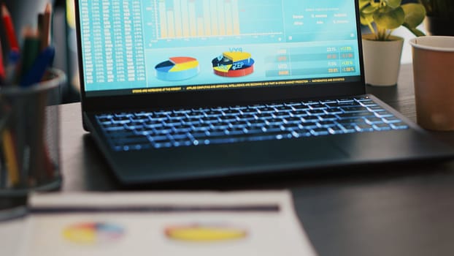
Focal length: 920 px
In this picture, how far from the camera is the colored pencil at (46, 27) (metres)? 0.769 metres or so.
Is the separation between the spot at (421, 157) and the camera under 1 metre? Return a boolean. True
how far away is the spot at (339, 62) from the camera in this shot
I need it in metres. Around 0.979 metres.
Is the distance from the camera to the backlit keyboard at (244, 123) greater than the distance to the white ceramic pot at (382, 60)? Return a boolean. False
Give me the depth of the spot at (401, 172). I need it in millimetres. Roughly 819 millimetres.
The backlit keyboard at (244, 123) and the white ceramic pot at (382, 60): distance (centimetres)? Just about 28.2 centimetres.
